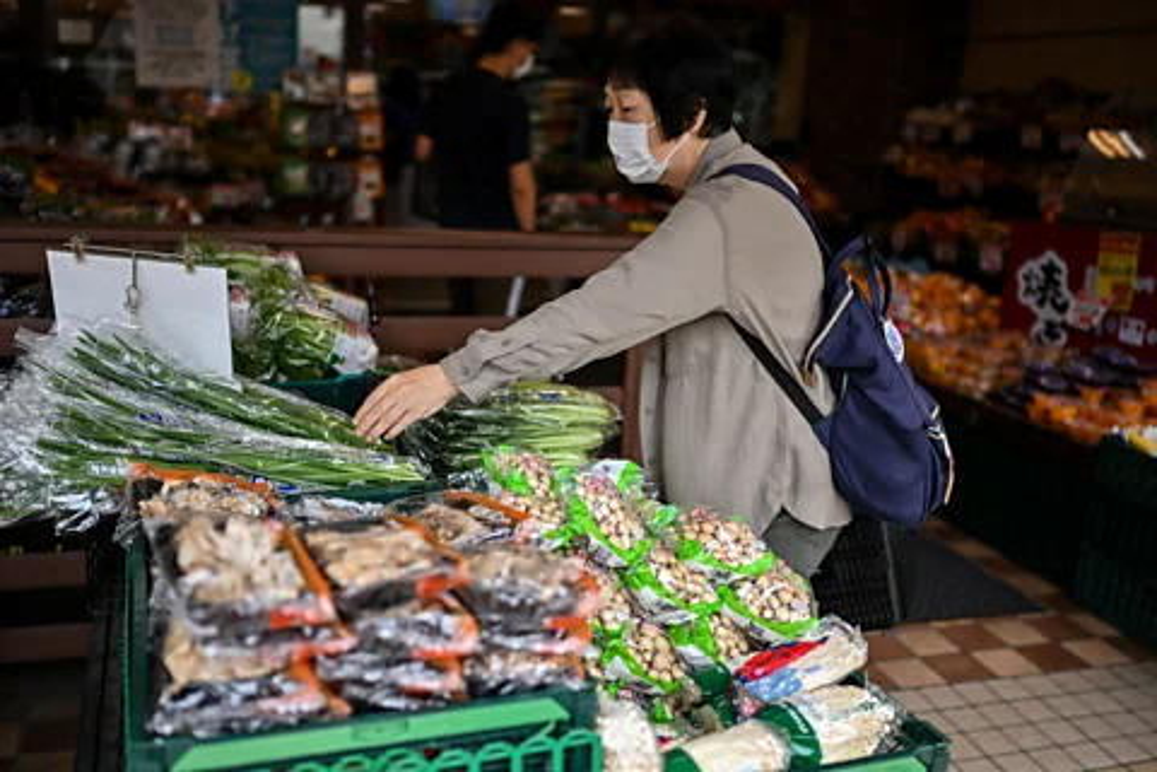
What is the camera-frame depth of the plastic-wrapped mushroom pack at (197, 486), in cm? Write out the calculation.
Opposite edges: (131, 487), (282, 504)
Real size across the line of sight ≈ 24.3 cm
Size in the image = √((282 - 131)² + (504 - 487)²) = 152 px
Focal length ≈ 1160 px
Distance = focal length × real size / size in the image = 1160 × 24.3 / 152 = 185.4 cm
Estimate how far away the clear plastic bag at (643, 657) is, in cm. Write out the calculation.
Opposite edges: (605, 645), (686, 678)
Real size across the line of sight ≈ 13.1 cm
Size in the image = √((686 - 605)² + (678 - 645)²) = 87 px
Distance = focal length × real size / size in the image = 1160 × 13.1 / 87 = 174.7 cm
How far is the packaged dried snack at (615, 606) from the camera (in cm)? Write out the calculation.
Opposite edges: (602, 566), (605, 639)
Real size across the line of sight ≈ 11.0 cm
Size in the image = √((605 - 602)² + (639 - 566)²) = 73 px
Distance = focal length × real size / size in the image = 1160 × 11.0 / 73 = 174.8 cm
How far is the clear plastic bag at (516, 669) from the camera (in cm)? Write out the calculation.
Opposite edges: (464, 675), (584, 664)
Real size across the line of sight ≈ 14.0 cm
Size in the image = √((584 - 464)² + (675 - 664)²) = 121 px
Distance = focal length × real size / size in the image = 1160 × 14.0 / 121 = 134.2 cm
